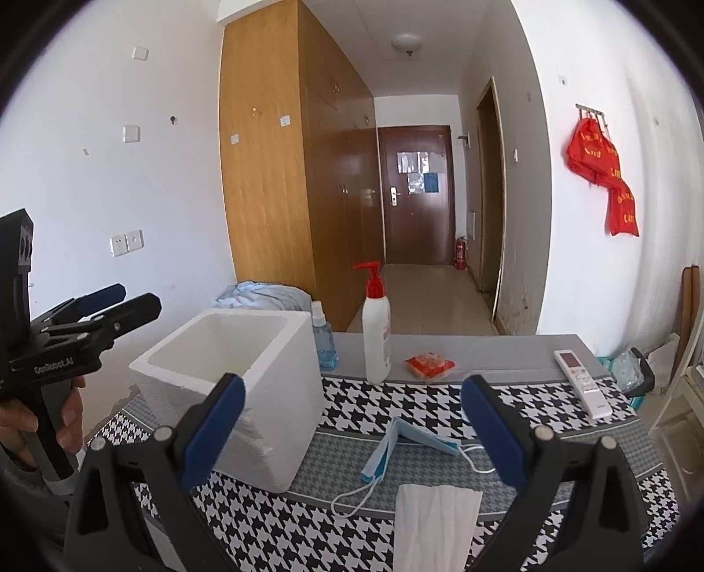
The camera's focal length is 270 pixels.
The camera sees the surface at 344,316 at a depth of two hundred twelve centimetres.
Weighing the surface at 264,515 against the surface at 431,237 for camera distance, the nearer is the surface at 264,515.
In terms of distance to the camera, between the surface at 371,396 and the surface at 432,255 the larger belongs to the surface at 432,255.
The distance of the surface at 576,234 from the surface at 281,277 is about one hundred sixty-eight centimetres.
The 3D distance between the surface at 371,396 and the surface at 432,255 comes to three hundred sixty-three centimetres.
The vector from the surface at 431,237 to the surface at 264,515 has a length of three hundred eighty-four centimetres.
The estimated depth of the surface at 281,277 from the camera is one hundred sixty centimetres.
